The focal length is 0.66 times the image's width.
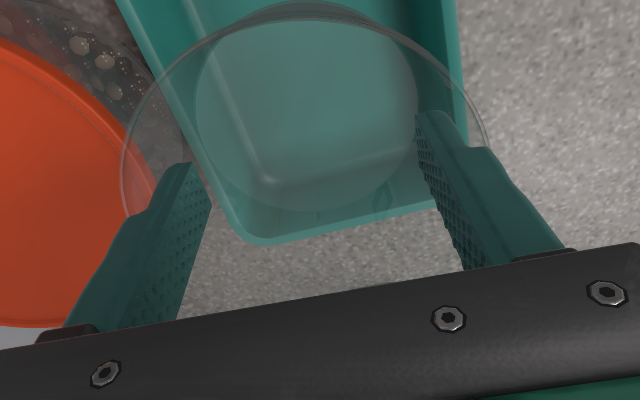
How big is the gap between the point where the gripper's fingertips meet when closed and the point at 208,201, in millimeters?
39

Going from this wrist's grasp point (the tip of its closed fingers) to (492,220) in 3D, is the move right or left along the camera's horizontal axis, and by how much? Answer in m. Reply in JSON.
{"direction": "right", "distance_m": 0.041}

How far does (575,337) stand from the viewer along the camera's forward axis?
0.172 ft

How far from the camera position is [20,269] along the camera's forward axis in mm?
256

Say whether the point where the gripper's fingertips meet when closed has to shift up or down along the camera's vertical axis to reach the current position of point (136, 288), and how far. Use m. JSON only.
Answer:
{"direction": "down", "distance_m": 0.034}

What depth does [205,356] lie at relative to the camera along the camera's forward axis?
0.062m

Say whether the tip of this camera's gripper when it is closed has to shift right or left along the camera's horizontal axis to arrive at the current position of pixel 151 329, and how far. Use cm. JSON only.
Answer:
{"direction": "left", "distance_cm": 2.3}

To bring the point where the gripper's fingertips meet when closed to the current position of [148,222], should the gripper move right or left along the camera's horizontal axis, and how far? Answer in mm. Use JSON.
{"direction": "left", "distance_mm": 44}

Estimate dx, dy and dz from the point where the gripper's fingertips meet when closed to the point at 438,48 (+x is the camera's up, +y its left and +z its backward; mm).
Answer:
(69, -69, -81)

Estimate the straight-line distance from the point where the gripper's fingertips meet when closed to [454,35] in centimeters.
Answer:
12.2

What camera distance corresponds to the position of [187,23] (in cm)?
25.6

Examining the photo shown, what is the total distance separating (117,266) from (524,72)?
279 millimetres

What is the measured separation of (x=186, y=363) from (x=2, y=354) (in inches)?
1.39

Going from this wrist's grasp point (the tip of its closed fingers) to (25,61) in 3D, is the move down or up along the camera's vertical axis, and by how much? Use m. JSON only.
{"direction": "up", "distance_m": 0.047}

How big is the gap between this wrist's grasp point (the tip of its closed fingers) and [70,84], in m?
0.125

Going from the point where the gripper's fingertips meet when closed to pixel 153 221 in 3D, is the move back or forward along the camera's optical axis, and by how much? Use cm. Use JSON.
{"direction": "back", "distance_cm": 3.1}

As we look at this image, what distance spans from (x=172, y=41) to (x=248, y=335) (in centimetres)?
21.6

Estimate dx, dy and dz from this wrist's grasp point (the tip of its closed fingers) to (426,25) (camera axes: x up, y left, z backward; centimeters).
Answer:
(8.4, -6.4, -8.7)

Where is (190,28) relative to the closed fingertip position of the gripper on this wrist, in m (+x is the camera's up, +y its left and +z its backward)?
(0.090, 0.073, -0.106)

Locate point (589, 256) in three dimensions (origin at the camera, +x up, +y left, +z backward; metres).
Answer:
(-0.008, -0.039, -0.062)
